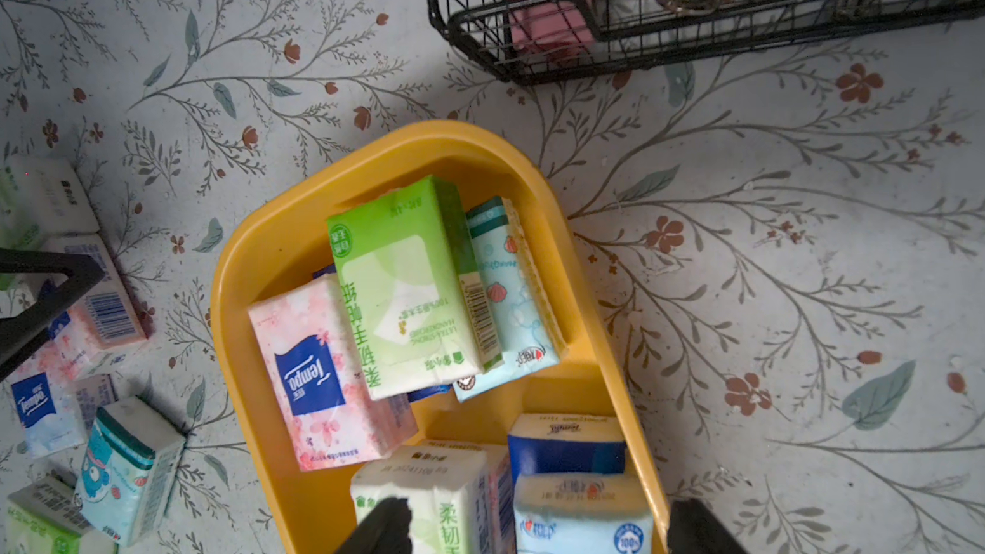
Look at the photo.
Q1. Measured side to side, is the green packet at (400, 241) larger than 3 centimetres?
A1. Yep.

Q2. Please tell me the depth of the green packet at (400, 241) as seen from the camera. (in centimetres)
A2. 16.6

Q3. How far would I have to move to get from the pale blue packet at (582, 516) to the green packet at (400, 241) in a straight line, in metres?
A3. 0.119

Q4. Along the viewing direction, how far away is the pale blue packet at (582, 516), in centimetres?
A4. 16.0

